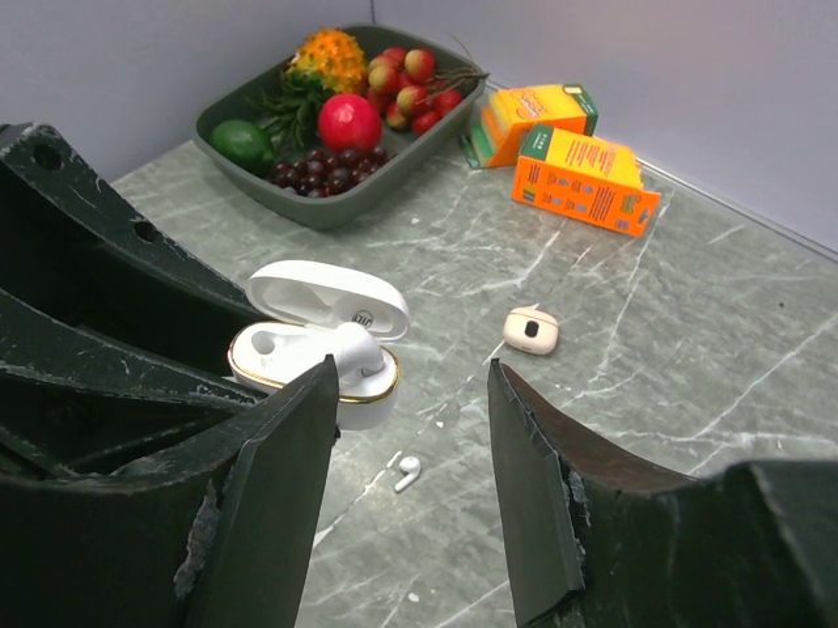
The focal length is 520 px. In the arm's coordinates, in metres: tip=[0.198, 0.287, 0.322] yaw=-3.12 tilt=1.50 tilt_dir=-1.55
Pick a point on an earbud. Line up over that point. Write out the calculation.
Earbud: at (351, 351)
Spot straight below the gripper: (423, 567)
Gap right in the image: about -0.018 m
Gap up in the image: about 0.008 m
Image right, in the arm's axes = (cos(yaw), sin(yaw)) = (cos(-3.12), sin(-3.12)) = (-1.000, -0.022)
Image up, in the arm's axes = (-sin(yaw), cos(yaw)) = (0.022, -1.000)
Move = gap right * image right + gap up * image up = -0.018 * (-1.000, -0.022) + 0.008 * (0.022, -1.000) = (0.018, -0.008) m
New position = tip + move = (0.198, 0.287) + (0.018, -0.008) = (0.216, 0.279) m
Length of the move = sqrt(0.018^2 + (-0.008)^2) = 0.01970 m
Lined up before the move (within 0.02 m)? 0.01970 < 0.02, so yes
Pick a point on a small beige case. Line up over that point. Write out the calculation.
Small beige case: at (530, 330)
Spot straight below the gripper: (423, 567)
Gap right in the image: about 0.105 m
Gap up in the image: about 0.209 m
Image right, in the arm's axes = (cos(yaw), sin(yaw)) = (cos(-3.12), sin(-3.12)) = (-1.000, -0.022)
Image up, in the arm's axes = (-sin(yaw), cos(yaw)) = (0.022, -1.000)
Move = gap right * image right + gap up * image up = 0.105 * (-1.000, -0.022) + 0.209 * (0.022, -1.000) = (-0.100, -0.211) m
New position = tip + move = (0.198, 0.287) + (-0.100, -0.211) = (0.098, 0.076) m
Length of the move = sqrt((-0.100)^2 + (-0.211)^2) = 0.233 m
Lined up before the move (within 0.02 m)? 0.233 >= 0.02, so no
